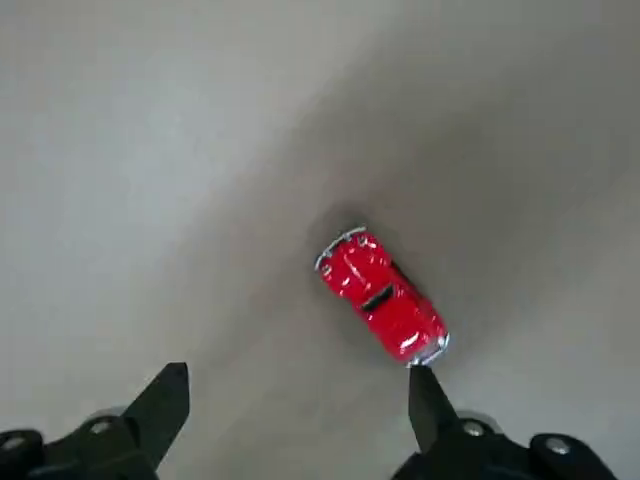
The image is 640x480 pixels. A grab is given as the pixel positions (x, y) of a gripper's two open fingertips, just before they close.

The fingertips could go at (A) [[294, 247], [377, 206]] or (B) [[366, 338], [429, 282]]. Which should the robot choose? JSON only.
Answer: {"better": "B", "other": "slips"}

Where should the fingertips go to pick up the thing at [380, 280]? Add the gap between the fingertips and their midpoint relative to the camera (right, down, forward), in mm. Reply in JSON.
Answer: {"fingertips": [[354, 325], [421, 271]], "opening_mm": 62, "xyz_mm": [47, 38, 278]}

